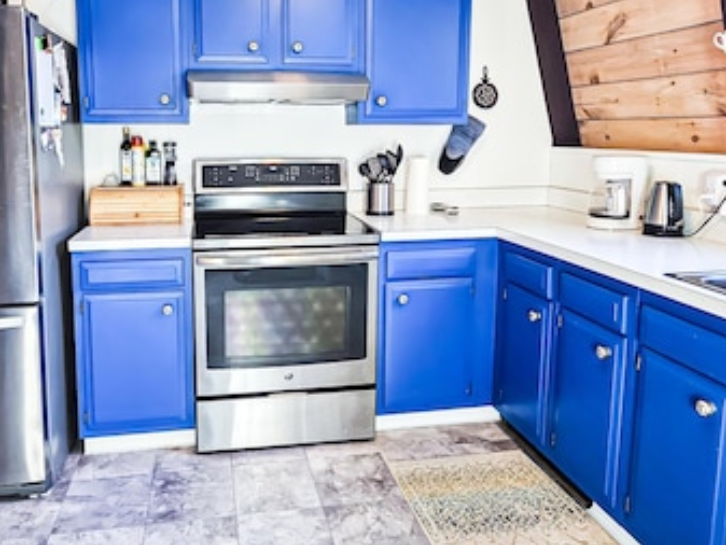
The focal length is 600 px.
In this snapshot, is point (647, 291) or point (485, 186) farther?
point (485, 186)

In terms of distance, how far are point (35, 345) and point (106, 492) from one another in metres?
0.63

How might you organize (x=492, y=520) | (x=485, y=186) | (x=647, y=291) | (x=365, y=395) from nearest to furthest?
(x=647, y=291) < (x=492, y=520) < (x=365, y=395) < (x=485, y=186)

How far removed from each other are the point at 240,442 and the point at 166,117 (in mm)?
1455

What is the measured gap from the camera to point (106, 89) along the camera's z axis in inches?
98.4

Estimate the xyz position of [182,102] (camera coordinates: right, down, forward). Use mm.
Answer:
(-825, -776, 2575)

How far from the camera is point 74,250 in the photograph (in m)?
2.26

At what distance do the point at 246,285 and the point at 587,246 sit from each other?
1.30 m

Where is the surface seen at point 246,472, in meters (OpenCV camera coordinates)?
(-0.48, 0.78, 2.48)

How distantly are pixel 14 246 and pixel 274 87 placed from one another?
1.24 metres

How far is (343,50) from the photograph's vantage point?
8.95 ft

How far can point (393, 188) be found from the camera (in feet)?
9.98

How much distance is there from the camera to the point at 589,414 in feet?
7.31

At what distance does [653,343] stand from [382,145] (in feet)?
5.49

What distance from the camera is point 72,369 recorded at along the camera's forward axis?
2523 millimetres

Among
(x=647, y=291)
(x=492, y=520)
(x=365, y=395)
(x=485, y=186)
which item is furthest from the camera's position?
(x=485, y=186)

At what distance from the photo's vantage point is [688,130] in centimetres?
259

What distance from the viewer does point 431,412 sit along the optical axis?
2.89 meters

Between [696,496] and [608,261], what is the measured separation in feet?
2.23

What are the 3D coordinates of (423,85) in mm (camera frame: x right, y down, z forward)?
(286, -935, 2902)

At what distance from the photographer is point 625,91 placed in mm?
2793

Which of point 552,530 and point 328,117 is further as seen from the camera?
point 328,117

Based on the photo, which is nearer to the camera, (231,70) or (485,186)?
(231,70)
